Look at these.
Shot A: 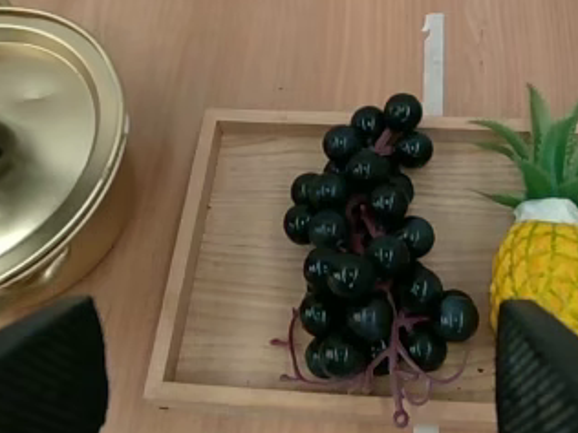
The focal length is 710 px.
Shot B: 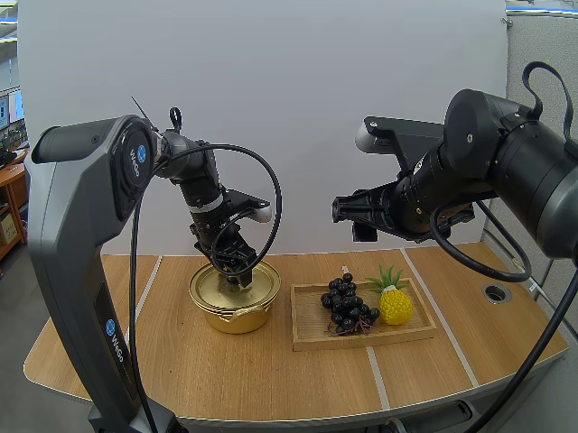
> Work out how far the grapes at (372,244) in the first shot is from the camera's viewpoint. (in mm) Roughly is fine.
~329 mm.
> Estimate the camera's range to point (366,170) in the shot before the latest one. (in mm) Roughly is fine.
~354 mm.
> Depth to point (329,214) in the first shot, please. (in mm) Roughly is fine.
~347 mm.
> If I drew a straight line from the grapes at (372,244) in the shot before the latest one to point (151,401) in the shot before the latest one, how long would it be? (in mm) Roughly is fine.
~130 mm.
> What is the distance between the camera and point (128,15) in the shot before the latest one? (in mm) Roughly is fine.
~486 mm.
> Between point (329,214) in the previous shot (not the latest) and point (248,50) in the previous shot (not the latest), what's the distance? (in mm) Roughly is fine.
~160 mm.
